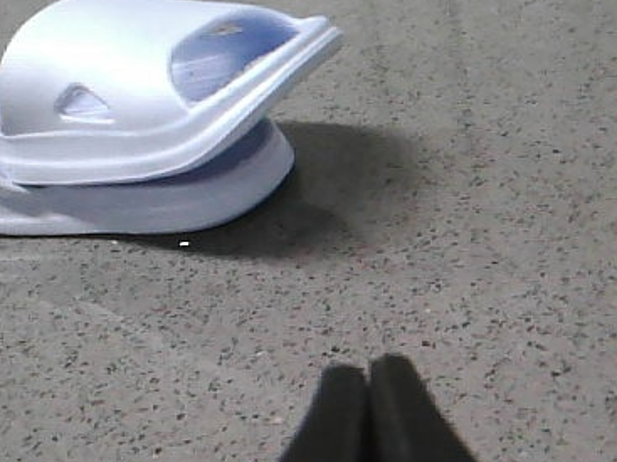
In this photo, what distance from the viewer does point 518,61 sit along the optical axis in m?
0.412

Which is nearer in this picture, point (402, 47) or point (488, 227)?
point (488, 227)

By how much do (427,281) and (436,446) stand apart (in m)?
0.214

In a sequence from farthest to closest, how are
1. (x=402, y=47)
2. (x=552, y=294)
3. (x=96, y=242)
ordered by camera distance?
(x=402, y=47) → (x=96, y=242) → (x=552, y=294)

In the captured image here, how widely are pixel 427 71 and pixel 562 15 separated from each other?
0.278ft

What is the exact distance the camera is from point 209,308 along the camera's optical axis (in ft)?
1.055

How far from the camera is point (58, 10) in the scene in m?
0.328

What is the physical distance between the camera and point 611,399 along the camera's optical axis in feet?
0.788

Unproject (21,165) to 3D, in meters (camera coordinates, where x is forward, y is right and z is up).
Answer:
(0.354, -0.119, 0.028)

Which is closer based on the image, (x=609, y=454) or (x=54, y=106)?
(x=609, y=454)

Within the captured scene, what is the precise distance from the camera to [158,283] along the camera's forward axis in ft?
1.123

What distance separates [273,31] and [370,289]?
11.1 centimetres

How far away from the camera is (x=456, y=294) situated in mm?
291

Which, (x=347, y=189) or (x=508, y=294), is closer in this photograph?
(x=508, y=294)

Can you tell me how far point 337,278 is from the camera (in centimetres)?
31.5

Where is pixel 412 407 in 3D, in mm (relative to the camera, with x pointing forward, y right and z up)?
(97, 12, -21)

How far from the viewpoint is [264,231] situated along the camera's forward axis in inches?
13.86

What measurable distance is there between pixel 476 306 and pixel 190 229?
0.135 meters

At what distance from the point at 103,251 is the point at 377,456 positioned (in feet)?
0.979

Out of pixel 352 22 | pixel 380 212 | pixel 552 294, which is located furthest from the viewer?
pixel 352 22

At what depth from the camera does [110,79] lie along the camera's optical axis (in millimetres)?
306

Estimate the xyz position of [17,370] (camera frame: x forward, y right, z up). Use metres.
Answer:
(0.322, -0.108, -0.052)

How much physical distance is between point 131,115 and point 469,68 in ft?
0.635
